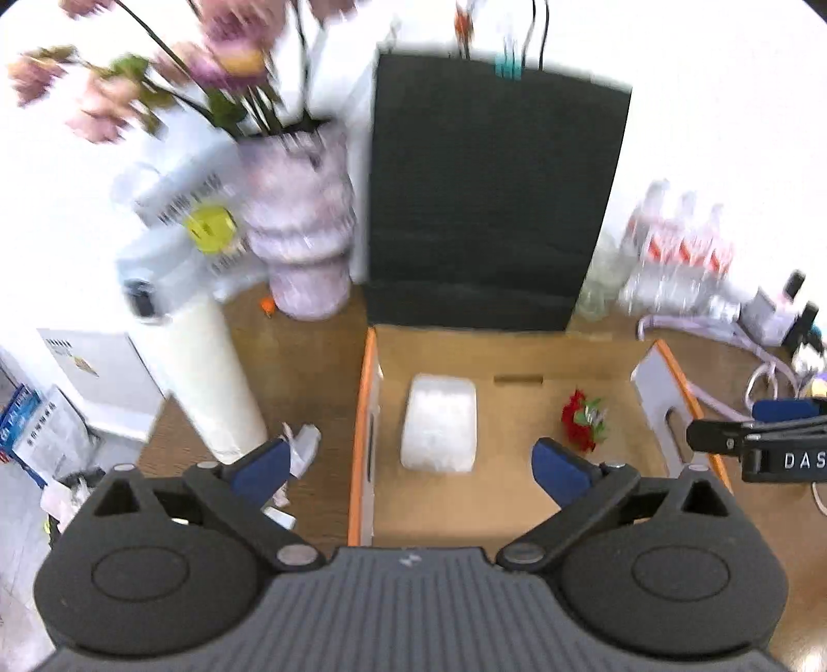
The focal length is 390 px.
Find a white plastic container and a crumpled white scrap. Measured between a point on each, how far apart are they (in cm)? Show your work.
White plastic container: pixel (440, 424), depth ≈ 33.6 cm
Crumpled white scrap: pixel (305, 450), depth ≈ 35.7 cm
Difference across the image ≈ 13.2 cm
Depth difference = 35.7 − 33.6 = 2.1 cm
Distance = √(difference across the image² + depth difference²) = √(13.2² + 2.1²) = 13.4 cm
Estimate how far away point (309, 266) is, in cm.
44.2
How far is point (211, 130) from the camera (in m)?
0.41
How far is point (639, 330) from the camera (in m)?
0.50
